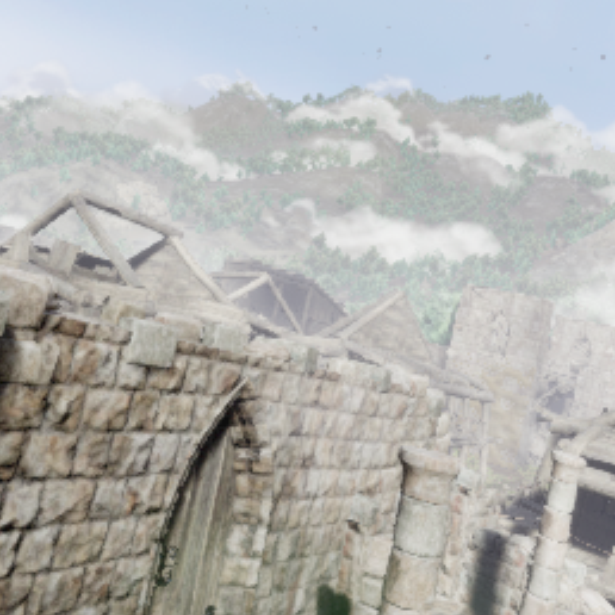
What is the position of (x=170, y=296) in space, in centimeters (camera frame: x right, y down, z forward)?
(-446, -37, 2527)

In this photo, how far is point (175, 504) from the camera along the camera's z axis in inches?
344

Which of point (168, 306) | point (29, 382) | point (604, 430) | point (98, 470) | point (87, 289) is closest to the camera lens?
point (29, 382)

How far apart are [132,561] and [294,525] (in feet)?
10.3

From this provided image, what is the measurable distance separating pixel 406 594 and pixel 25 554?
3.53 m

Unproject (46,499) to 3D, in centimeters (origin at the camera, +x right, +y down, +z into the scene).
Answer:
(-223, 164, 675)

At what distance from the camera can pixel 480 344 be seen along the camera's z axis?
51.7 metres

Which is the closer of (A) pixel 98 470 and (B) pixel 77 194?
(A) pixel 98 470

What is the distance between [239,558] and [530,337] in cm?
4345

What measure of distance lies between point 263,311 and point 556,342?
30.4 metres

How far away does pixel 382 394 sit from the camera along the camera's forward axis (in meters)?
12.4

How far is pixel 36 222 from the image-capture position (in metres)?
28.2

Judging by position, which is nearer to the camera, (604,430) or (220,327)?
(220,327)

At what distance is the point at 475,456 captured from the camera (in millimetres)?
50729

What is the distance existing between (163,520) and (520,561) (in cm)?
1067

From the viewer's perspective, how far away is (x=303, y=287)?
192 ft

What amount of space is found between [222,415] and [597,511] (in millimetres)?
14557

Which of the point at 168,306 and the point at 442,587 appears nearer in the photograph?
the point at 442,587

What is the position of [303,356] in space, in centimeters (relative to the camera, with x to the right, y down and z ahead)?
(-3, 63, 1008)

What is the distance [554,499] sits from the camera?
44.5 ft

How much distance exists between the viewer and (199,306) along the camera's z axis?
86.6 feet

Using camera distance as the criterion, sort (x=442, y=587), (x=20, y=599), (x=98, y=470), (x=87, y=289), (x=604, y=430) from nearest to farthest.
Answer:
(x=20, y=599) < (x=98, y=470) < (x=442, y=587) < (x=604, y=430) < (x=87, y=289)

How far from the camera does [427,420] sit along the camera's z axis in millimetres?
14135
